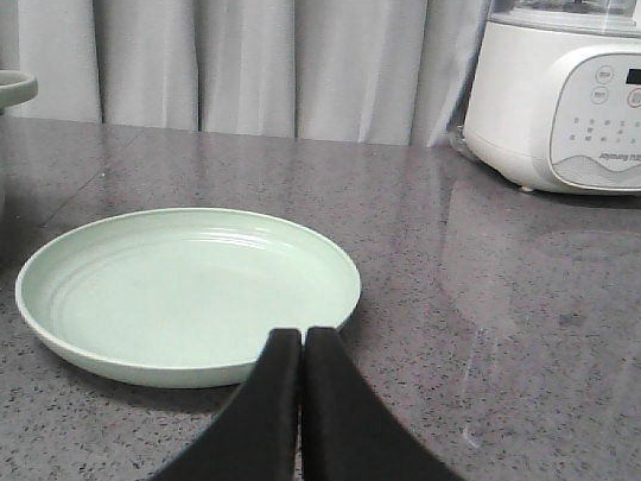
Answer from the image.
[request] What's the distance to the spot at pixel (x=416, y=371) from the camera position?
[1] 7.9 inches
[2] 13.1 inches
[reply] [2] 13.1 inches
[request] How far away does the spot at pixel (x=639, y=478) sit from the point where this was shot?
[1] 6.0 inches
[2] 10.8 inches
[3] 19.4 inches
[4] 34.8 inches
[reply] [2] 10.8 inches
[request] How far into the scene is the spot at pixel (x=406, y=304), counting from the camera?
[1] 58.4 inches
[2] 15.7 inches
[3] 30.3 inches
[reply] [2] 15.7 inches
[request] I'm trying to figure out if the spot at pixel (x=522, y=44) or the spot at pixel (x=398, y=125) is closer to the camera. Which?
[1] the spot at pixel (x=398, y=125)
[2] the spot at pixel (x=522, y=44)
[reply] [2] the spot at pixel (x=522, y=44)
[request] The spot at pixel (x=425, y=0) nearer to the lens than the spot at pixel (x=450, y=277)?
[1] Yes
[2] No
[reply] [2] No
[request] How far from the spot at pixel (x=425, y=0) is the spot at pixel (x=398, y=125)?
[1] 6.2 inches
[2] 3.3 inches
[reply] [1] 6.2 inches
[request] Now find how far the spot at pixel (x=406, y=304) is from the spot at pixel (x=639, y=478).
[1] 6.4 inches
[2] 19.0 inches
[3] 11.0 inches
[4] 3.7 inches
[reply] [1] 6.4 inches
